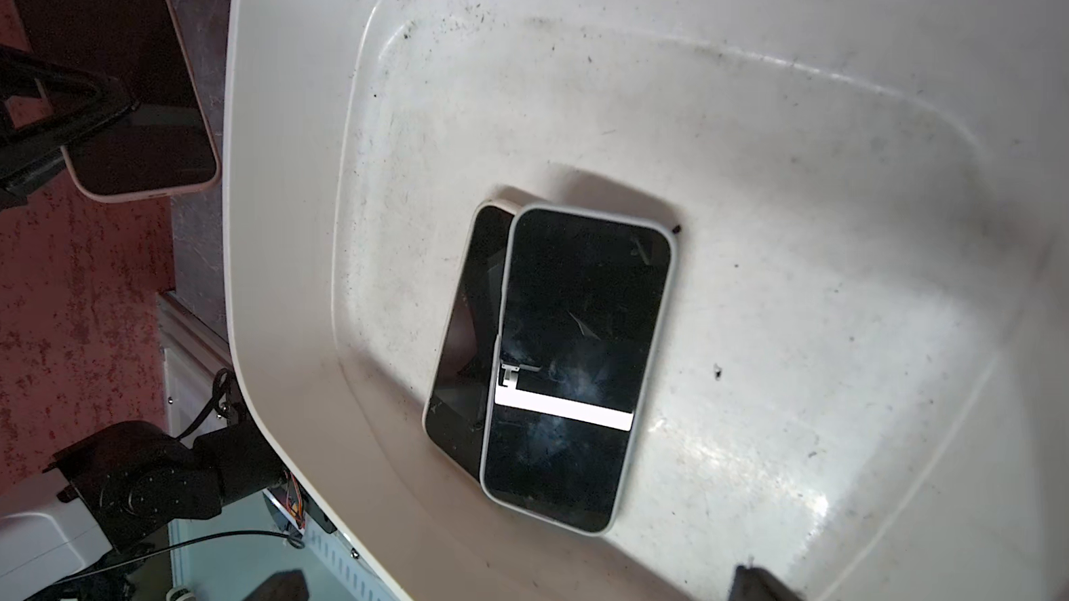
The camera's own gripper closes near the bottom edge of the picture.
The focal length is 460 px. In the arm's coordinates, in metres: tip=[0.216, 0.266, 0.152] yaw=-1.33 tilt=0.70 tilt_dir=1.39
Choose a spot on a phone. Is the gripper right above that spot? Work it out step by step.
Phone: at (589, 264)
Where the gripper would land: (704, 411)
Gap right in the picture: about -0.048 m
Gap up in the picture: about 0.059 m
Picture right, in the arm's axes = (cos(yaw), sin(yaw)) = (cos(-1.33), sin(-1.33)) = (0.238, -0.971)
Picture up, in the arm's axes = (-sin(yaw), cos(yaw)) = (0.971, 0.238)
Move = gap right * picture right + gap up * picture up = -0.048 * (0.238, -0.971) + 0.059 * (0.971, 0.238) = (0.046, 0.061) m
Goal = tip + move = (0.216, 0.266) + (0.046, 0.061) = (0.262, 0.327) m
Distance to move = sqrt(0.046^2 + 0.061^2) = 0.076 m
Lined up (within 0.02 m)? 0.076 >= 0.02, so no
